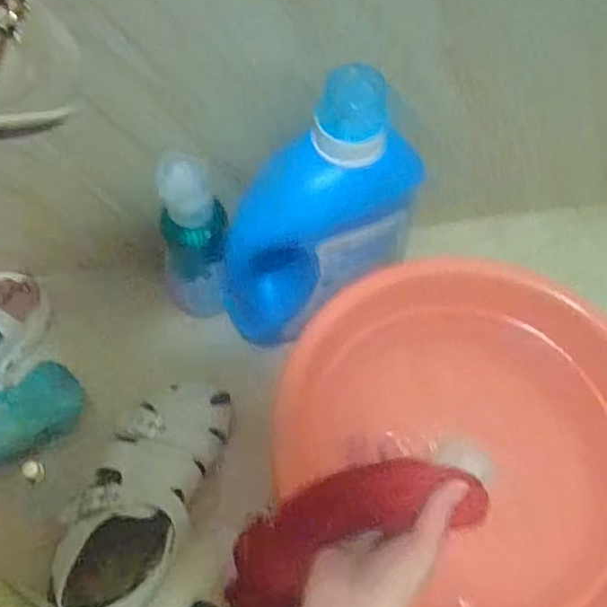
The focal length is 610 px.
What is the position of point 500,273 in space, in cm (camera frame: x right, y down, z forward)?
(19.2, -3.0, 60.1)

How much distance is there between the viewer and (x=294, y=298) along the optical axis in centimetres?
60.9

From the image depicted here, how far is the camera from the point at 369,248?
57.7 centimetres

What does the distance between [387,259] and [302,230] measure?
3.92 inches

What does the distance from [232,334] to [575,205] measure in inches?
17.83

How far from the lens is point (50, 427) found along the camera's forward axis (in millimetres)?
594

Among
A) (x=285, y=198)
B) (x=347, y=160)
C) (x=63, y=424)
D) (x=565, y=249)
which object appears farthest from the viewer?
(x=565, y=249)

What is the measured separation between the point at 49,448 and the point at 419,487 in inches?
14.50

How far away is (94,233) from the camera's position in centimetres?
68.0

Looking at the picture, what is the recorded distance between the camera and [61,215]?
65.5 centimetres

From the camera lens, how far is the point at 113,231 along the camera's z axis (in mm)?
679

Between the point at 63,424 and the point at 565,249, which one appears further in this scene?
the point at 565,249

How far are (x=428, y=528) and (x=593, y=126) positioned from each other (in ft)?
1.61

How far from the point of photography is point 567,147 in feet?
2.27

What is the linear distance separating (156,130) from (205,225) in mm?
102

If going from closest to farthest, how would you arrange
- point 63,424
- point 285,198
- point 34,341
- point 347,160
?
point 347,160
point 285,198
point 63,424
point 34,341

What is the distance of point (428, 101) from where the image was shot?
1.889 ft

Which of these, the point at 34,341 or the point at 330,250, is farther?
the point at 34,341

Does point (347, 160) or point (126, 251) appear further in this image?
point (126, 251)

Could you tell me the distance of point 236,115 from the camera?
55.9cm

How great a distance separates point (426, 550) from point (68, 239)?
0.50 metres

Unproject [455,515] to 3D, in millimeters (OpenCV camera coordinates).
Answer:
(105, 146, 433)

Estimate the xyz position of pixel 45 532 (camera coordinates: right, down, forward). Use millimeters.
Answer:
(-239, 211, 576)
